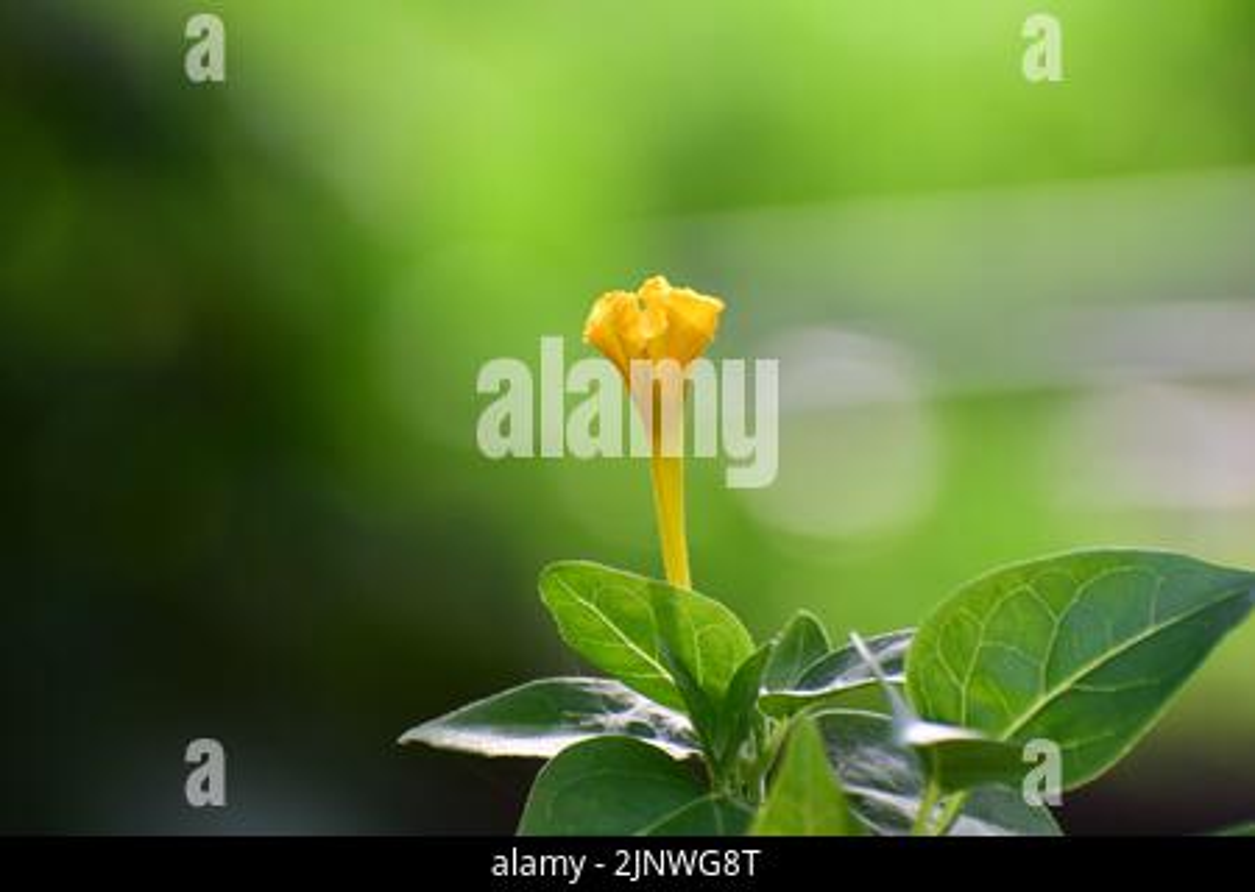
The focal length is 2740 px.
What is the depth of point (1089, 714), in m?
0.32
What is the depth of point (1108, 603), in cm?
32.0
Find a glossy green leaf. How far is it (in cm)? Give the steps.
Position in the image: (556, 720)
Opposite edges: (402, 737), (681, 714)
Apparent span = √((681 - 402)² + (737 - 714)²) = 280 px
Actual span ≈ 3.6 cm
Depth = focal length × actual span / apparent span = 2740 × 3.6 / 280 = 35.2 cm
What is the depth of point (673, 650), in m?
0.34
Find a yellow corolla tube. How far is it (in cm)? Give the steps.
Position in the image: (642, 369)
Opposite edges: (648, 280), (679, 586)
Apparent span = √((679 - 648)² + (586 - 280)²) = 308 px
Actual span ≈ 4.1 cm
Depth = focal length × actual span / apparent span = 2740 × 4.1 / 308 = 36.5 cm
